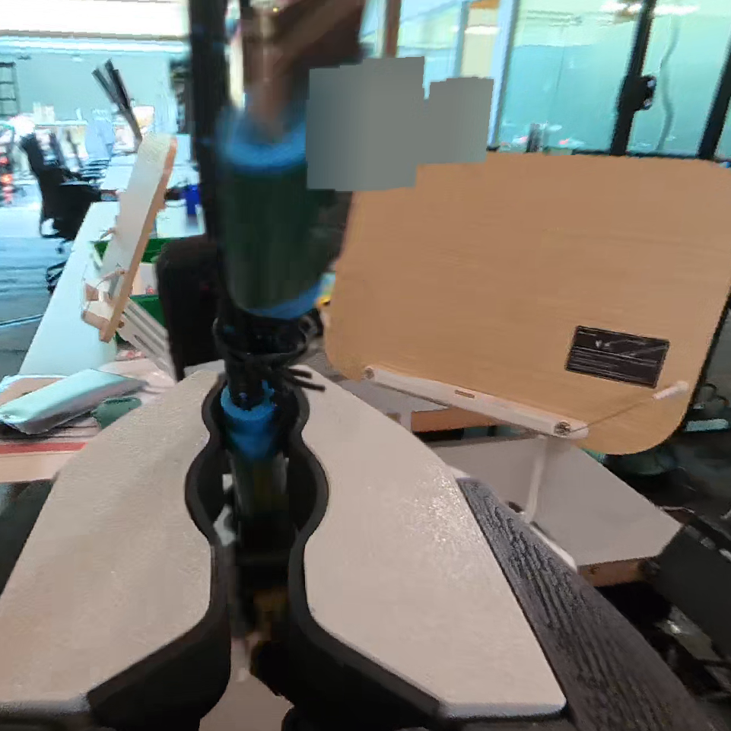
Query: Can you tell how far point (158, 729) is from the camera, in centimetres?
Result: Roughly 6.5 centimetres.
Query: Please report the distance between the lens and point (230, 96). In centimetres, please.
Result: Roughly 7.7 centimetres.
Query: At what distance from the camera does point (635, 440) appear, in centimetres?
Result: Roughly 54.6 centimetres.
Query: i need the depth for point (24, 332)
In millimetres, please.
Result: Roughly 3323 millimetres.
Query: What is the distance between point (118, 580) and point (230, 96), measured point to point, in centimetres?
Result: Roughly 6.2 centimetres.
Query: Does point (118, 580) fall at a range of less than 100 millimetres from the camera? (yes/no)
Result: Yes.
